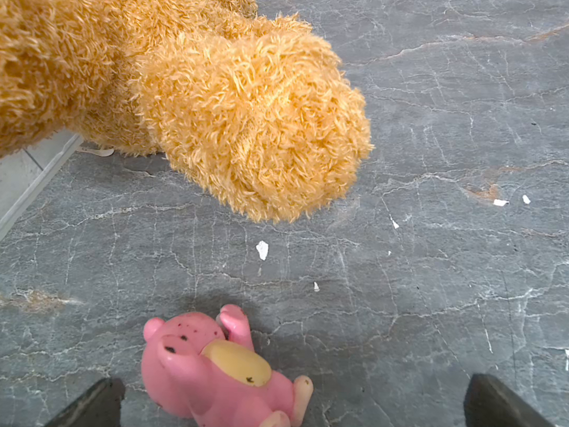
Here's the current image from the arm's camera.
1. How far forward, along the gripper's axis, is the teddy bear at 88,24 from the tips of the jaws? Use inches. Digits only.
4.0
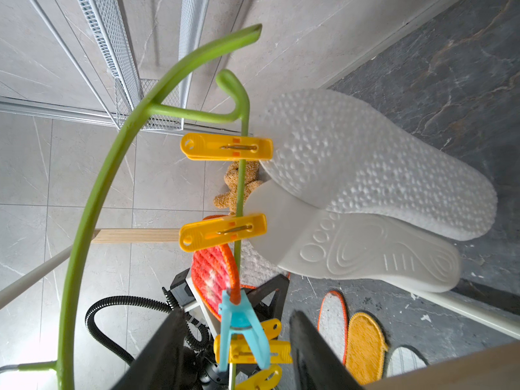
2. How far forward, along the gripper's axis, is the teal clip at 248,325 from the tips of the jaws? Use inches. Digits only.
0.9
